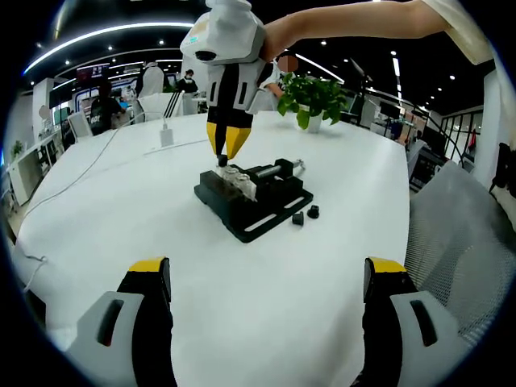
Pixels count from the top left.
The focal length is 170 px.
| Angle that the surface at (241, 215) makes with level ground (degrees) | 85 |
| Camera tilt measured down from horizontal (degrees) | 34 |
